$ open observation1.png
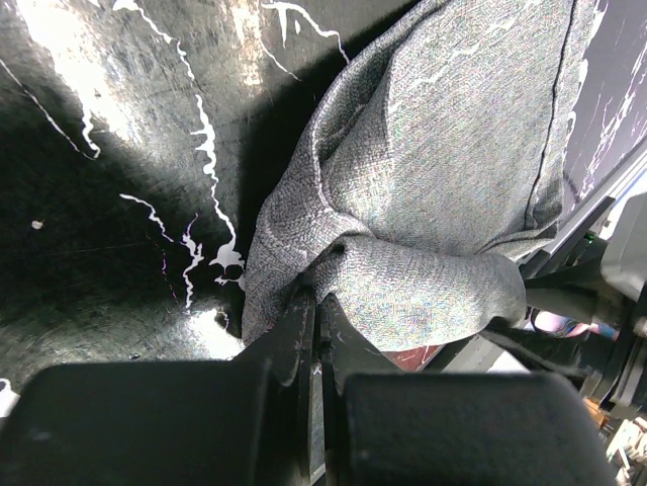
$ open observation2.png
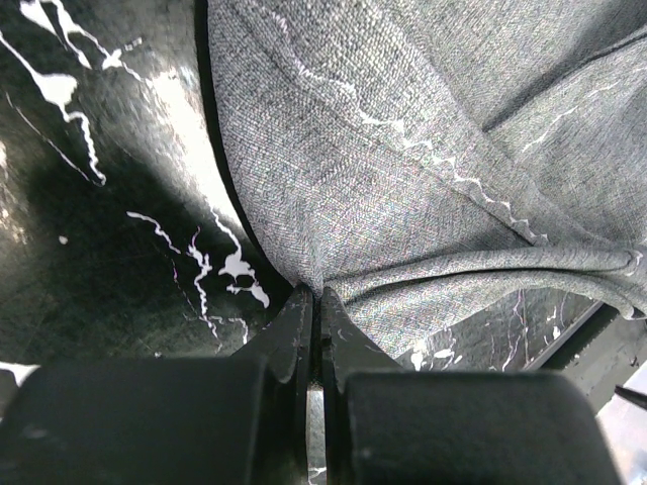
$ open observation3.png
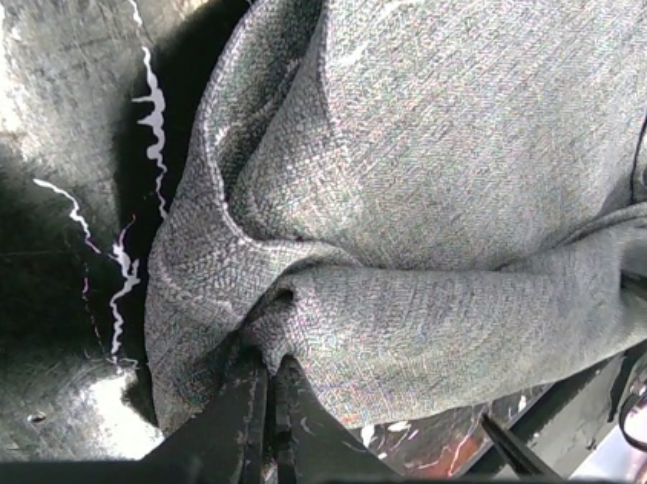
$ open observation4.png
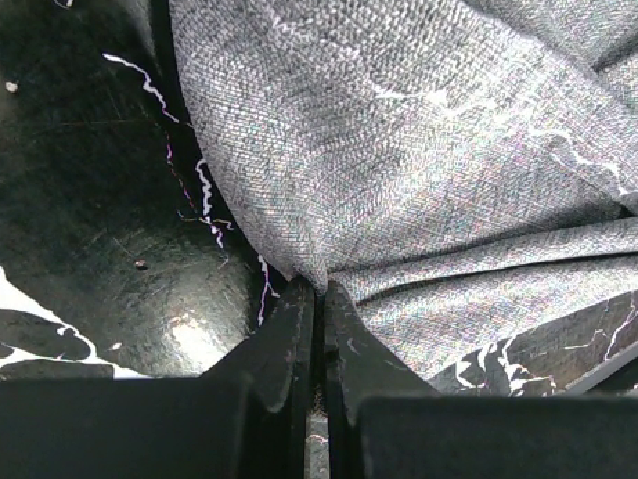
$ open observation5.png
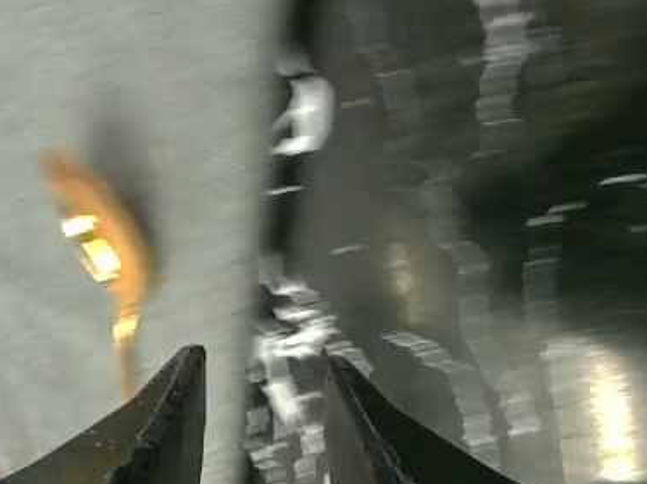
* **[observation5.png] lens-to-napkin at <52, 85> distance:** 24.4 cm
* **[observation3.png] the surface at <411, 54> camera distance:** 15.1 cm
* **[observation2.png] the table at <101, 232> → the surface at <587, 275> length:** 22.3 cm
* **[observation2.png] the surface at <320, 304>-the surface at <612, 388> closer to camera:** The surface at <320, 304>
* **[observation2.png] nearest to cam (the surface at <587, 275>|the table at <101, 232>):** The table at <101, 232>
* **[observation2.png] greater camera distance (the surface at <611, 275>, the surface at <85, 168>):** The surface at <611, 275>
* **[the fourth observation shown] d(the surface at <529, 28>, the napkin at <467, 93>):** 2.3 cm
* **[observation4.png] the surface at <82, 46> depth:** 10.1 cm
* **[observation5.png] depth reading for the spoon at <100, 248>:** 22.7 cm
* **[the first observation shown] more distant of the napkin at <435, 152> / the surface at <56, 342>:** The napkin at <435, 152>
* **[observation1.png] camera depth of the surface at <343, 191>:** 12.9 cm
